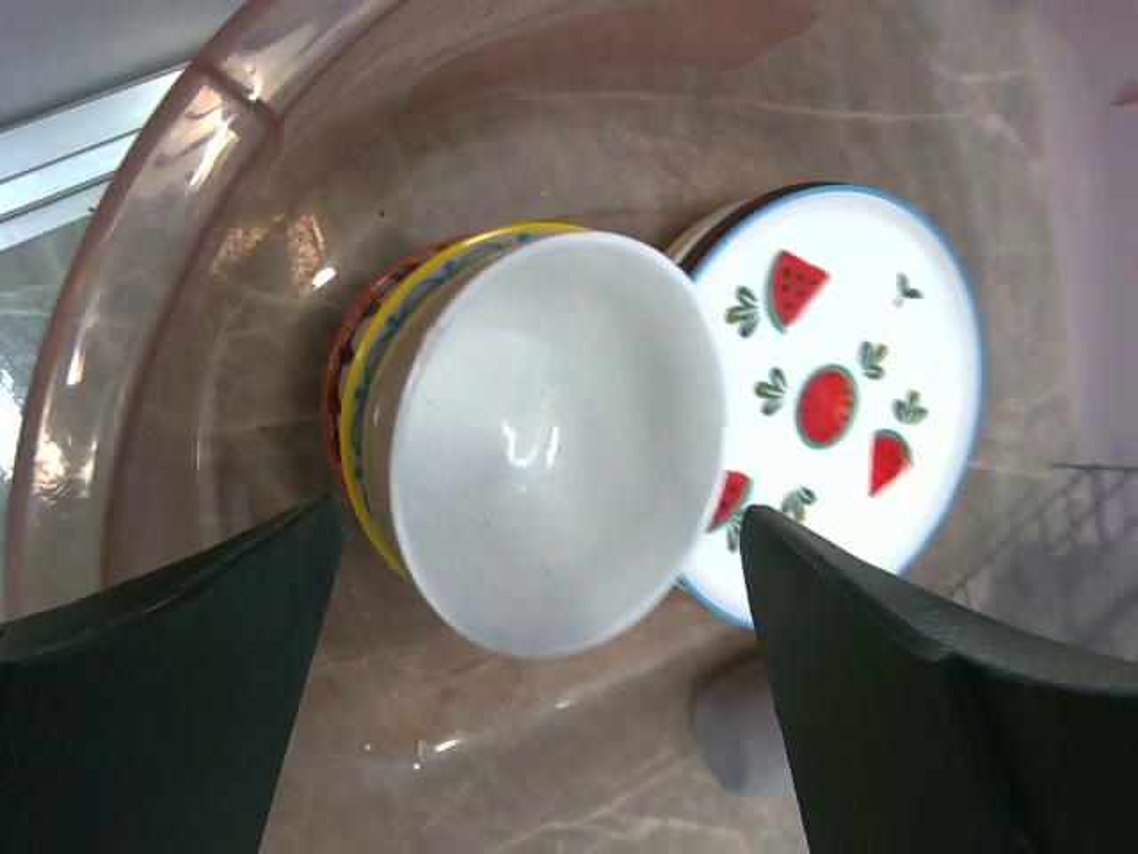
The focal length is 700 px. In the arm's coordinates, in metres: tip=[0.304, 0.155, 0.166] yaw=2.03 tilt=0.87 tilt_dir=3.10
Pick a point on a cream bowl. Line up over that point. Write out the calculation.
Cream bowl: at (555, 467)
Spot straight below the gripper: (366, 423)
Error right in the image ≈ 0.056 m
Error up in the image ≈ -0.012 m
Image right, in the arm's axes = (cos(yaw), sin(yaw)) = (cos(2.03), sin(2.03)) = (-0.443, 0.896)
Image up, in the arm's axes = (-sin(yaw), cos(yaw)) = (-0.896, -0.443)
Move = error right * image right + error up * image up = 0.056 * (-0.443, 0.896) + (-0.012) * (-0.896, -0.443) = (-0.014, 0.055) m
New position = tip + move = (0.304, 0.155) + (-0.014, 0.055) = (0.290, 0.210) m
Length of the move = sqrt((-0.014)^2 + 0.055^2) = 0.057 m
Lined up already (within 0.02 m)? 0.057 >= 0.02, so no
